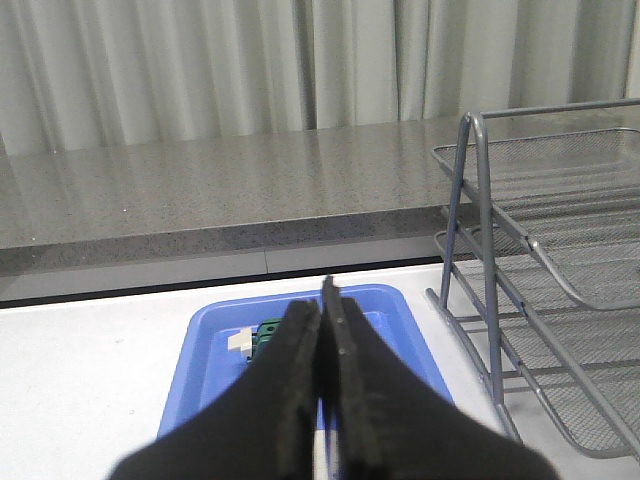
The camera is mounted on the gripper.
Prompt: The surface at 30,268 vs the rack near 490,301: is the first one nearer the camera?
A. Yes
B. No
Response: B

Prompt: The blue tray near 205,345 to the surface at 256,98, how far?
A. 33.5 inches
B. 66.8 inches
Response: A

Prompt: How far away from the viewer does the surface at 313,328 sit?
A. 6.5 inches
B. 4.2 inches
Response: B

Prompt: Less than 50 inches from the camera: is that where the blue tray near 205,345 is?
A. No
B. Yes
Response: B

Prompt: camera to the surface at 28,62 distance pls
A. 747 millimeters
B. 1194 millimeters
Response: B

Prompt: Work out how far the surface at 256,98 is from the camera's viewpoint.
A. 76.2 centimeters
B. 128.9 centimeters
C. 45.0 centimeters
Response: B

